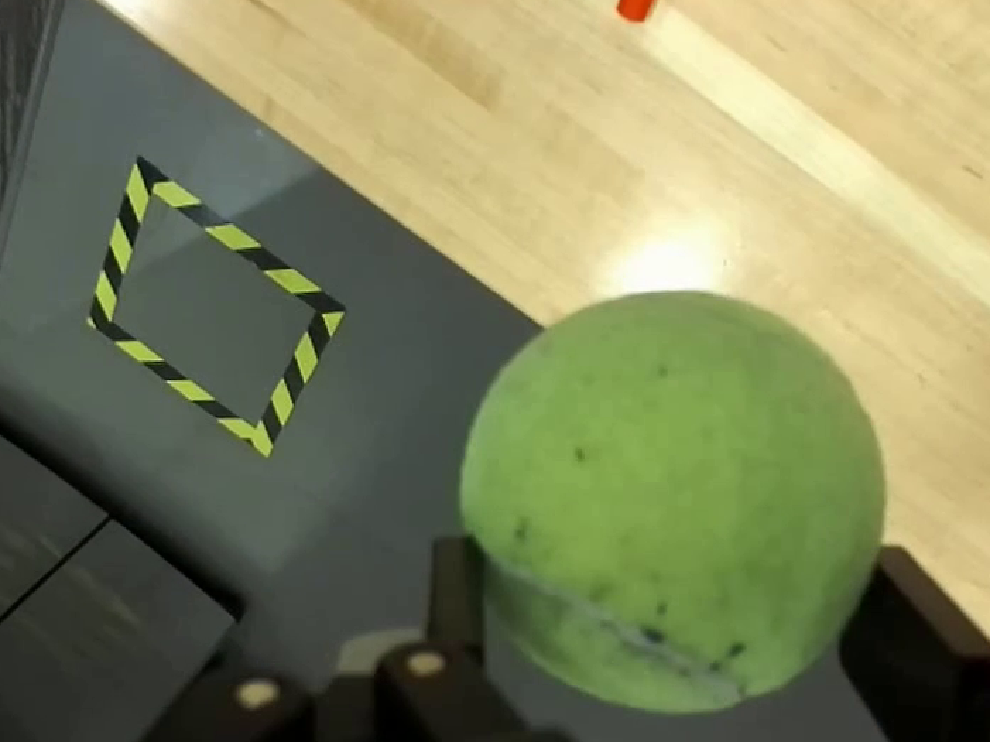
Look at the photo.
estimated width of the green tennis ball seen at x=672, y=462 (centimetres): 5.7
